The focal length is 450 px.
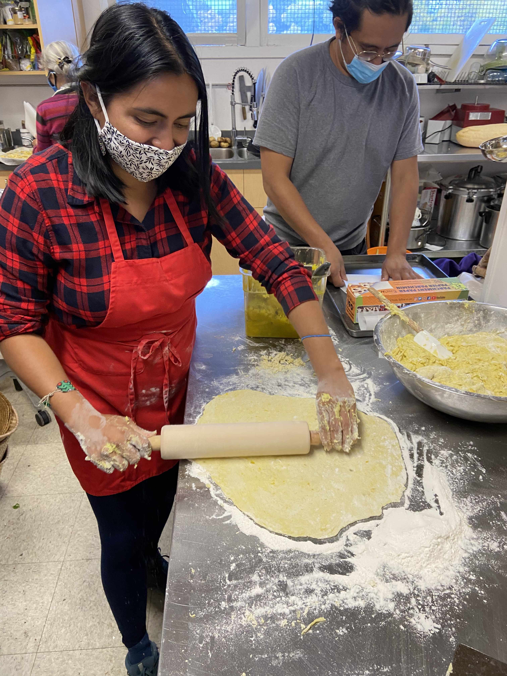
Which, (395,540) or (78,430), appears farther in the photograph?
(78,430)

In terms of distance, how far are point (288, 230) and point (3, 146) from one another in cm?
289

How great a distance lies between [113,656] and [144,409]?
3.01ft

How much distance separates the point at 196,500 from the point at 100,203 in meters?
0.65

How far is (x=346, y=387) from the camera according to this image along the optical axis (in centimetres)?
109

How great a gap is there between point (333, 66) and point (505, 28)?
2.97 meters

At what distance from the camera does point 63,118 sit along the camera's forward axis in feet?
6.26

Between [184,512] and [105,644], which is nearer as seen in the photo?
[184,512]

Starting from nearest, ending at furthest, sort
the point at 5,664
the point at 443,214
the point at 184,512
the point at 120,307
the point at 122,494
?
the point at 184,512
the point at 120,307
the point at 122,494
the point at 5,664
the point at 443,214

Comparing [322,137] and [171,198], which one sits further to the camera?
[322,137]

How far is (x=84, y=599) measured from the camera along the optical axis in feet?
5.41

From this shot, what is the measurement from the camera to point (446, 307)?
4.37 feet

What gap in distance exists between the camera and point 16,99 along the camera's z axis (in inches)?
142

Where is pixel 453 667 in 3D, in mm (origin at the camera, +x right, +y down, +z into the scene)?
(275, 454, 625)

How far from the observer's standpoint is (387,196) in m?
3.09

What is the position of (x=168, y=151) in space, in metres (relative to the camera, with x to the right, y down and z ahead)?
(-0.18, -0.39, 0.96)

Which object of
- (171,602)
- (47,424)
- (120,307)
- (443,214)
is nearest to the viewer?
(171,602)

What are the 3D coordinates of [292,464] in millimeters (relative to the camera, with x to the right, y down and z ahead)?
(83, 268, 962)

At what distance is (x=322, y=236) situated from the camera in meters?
1.70

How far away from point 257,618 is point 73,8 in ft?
13.7

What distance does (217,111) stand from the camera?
3.74m

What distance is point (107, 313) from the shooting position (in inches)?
40.1

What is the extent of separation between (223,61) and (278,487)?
364cm
